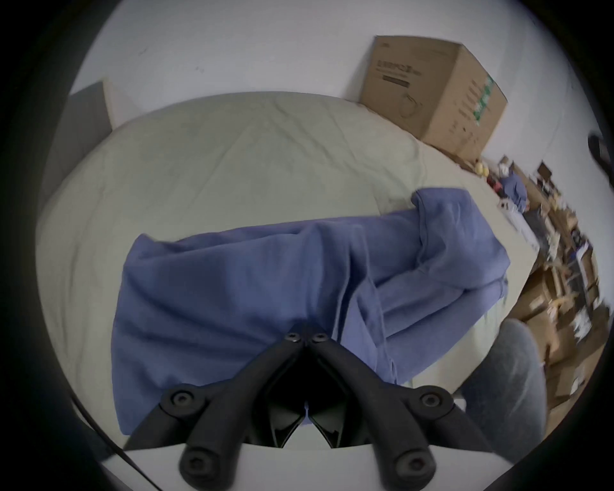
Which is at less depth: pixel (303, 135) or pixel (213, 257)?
Pixel (213, 257).
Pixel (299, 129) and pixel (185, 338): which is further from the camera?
Pixel (299, 129).
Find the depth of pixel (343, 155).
10.9 inches.
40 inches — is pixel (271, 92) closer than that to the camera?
Yes.
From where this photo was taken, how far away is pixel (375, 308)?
5.0 inches.
